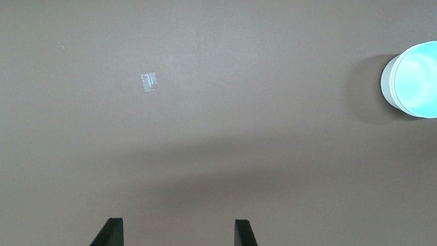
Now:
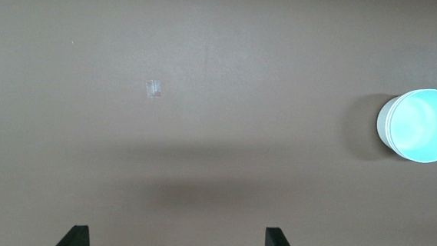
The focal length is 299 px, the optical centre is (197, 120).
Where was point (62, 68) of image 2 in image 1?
[56, 73]
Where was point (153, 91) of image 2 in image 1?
[149, 84]
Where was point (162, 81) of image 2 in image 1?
[157, 72]
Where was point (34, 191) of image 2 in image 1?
[45, 201]
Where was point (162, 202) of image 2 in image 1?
[174, 194]
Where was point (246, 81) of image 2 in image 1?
[241, 61]
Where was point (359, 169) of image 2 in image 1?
[368, 134]
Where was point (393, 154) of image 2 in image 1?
[403, 115]
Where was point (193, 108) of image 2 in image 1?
[192, 96]
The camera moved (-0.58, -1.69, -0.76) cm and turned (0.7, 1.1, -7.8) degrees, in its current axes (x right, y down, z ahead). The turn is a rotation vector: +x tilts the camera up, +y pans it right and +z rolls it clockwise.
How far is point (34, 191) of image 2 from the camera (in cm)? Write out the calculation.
Match in image 1: (45, 201)
Lens distortion: small
Corrected for the turn = (45, 201) rotated by (-0.7, -1.1, 7.8) degrees = (27, 184)
Disparity in x = 27 - 34 = -7 px, too small to triangulate
Estimated depth ≈ 53.3 cm
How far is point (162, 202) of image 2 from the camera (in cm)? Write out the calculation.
Match in image 1: (174, 194)
Lens distortion: small
Corrected for the turn = (174, 194) rotated by (-0.7, -1.1, 7.8) degrees = (158, 194)
Disparity in y = 194 - 202 = -8 px, too small to triangulate
Estimated depth ≈ 53.6 cm
